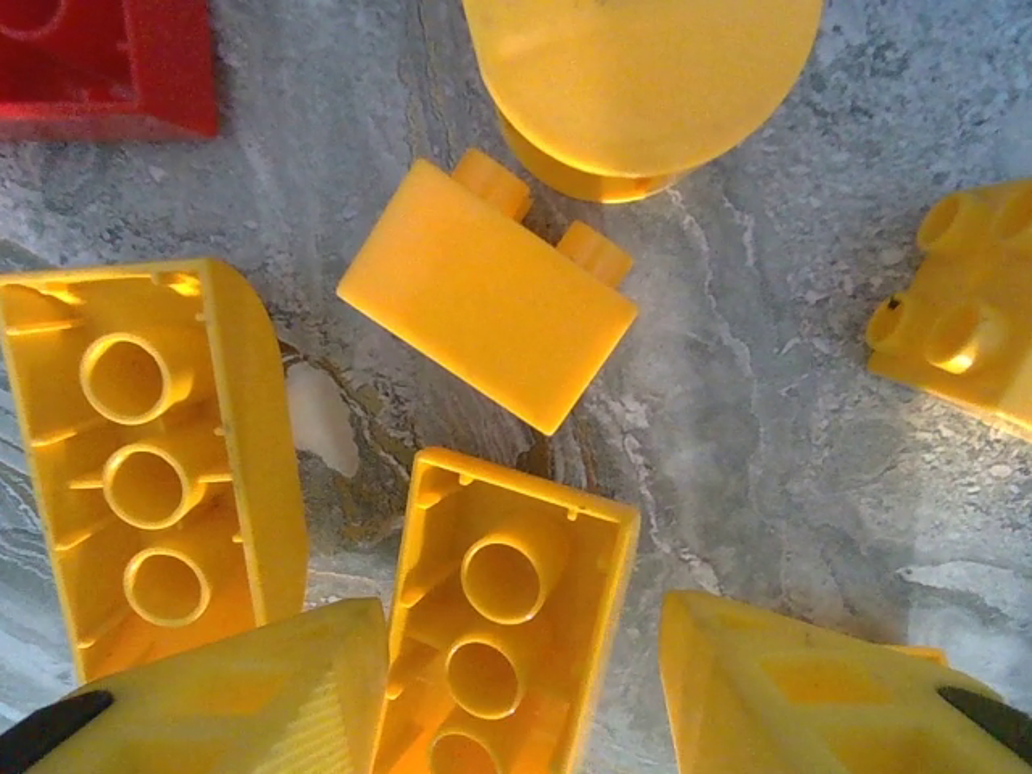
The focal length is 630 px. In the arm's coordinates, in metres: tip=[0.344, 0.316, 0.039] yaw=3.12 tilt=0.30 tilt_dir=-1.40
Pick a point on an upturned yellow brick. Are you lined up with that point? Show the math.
Upturned yellow brick: pixel (508, 589)
Where the gripper would land: (525, 626)
Error right in the image: about -0.002 m
Error up in the image: about 0.004 m
Image right, in the arm's axes = (cos(yaw), sin(yaw)) = (cos(3.12), sin(3.12)) = (-1.000, 0.022)
Image up, in the arm's axes = (-sin(yaw), cos(yaw)) = (-0.022, -1.000)
Move = error right * image right + error up * image up = -0.002 * (-1.000, 0.022) + 0.004 * (-0.022, -1.000) = (0.002, -0.004) m
Goal = tip + move = (0.344, 0.316) + (0.002, -0.004) = (0.346, 0.312) m
Distance to move = sqrt(0.002^2 + (-0.004)^2) = 0.004 m
Lined up (within 0.02 m)? 0.004 < 0.02, so yes
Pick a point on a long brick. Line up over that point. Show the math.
Long brick: pixel (153, 468)
Where the gripper would land: (525, 626)
Error right in the image: about -0.056 m
Error up in the image: about 0.024 m
Image right, in the arm's axes = (cos(yaw), sin(yaw)) = (cos(3.12), sin(3.12)) = (-1.000, 0.022)
Image up, in the arm's axes = (-sin(yaw), cos(yaw)) = (-0.022, -1.000)
Move = error right * image right + error up * image up = -0.056 * (-1.000, 0.022) + 0.024 * (-0.022, -1.000) = (0.055, -0.025) m
Goal = tip + move = (0.344, 0.316) + (0.055, -0.025) = (0.399, 0.291) m
Distance to move = sqrt(0.055^2 + (-0.025)^2) = 0.060 m
Lined up before the move (within 0.02 m)? 0.060 >= 0.02, so no
